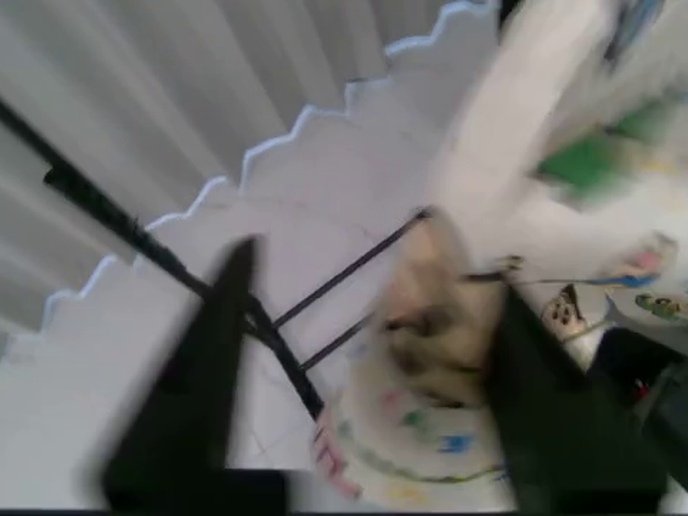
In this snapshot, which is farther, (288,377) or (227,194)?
(227,194)

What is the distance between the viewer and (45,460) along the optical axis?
1.170 meters

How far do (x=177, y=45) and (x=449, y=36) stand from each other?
34.01 inches

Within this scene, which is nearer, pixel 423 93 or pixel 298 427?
pixel 298 427

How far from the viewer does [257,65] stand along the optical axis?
127.5 cm

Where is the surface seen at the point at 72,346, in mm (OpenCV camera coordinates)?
(-803, 261, 1322)

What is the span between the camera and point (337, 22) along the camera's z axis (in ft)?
4.301

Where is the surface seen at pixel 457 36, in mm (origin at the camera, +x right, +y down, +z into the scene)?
(360, -705, 1507)

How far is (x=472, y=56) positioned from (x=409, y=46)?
210 millimetres

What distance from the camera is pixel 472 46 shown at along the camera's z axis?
57.91 inches

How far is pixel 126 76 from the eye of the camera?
43.34 inches

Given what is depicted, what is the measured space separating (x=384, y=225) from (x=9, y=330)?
45.07 inches

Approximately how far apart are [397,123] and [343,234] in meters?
0.395

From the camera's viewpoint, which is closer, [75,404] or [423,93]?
[75,404]

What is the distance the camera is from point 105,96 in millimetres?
1101

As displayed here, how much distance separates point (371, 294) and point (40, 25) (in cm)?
93.7

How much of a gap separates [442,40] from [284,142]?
0.601 m

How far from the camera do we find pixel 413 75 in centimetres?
147.8

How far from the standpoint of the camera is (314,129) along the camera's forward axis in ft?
4.849

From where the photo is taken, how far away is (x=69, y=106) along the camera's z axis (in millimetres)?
1062

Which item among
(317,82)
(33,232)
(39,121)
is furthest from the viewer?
(317,82)

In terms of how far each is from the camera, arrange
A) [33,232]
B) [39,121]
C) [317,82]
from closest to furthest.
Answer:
[39,121] → [33,232] → [317,82]

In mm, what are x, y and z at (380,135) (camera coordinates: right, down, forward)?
(106, -364, 1401)
